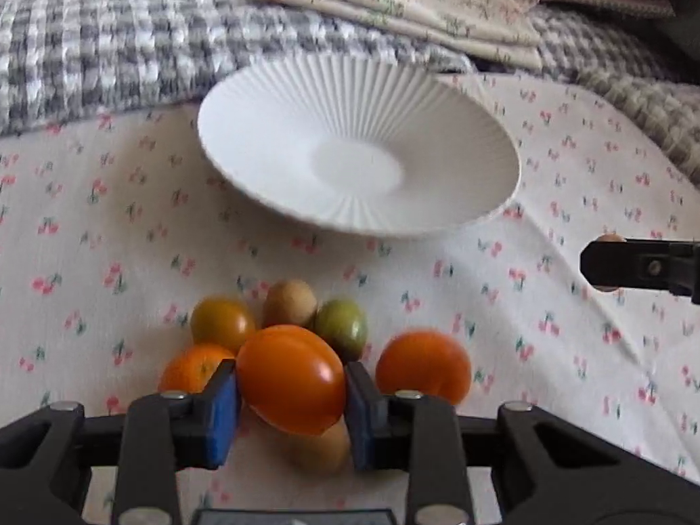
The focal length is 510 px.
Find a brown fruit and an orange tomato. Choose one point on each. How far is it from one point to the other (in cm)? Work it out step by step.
Brown fruit: pixel (291, 301), depth: about 24.4 cm
Orange tomato: pixel (291, 378), depth: about 13.3 cm
Difference in the image plane: about 1.1 cm
Depth difference = 24.4 - 13.3 = 11.1 cm
Straight-line distance = sqrt(difference in the image plane^2 + depth difference^2) = sqrt(1.1^2 + 11.1^2) = 11.2 cm
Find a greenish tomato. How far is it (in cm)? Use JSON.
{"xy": [342, 325], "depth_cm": 23.4}
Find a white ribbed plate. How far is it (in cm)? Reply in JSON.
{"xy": [354, 154], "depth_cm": 36.2}
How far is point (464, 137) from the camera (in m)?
0.350
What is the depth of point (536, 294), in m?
0.282
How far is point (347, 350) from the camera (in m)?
0.232
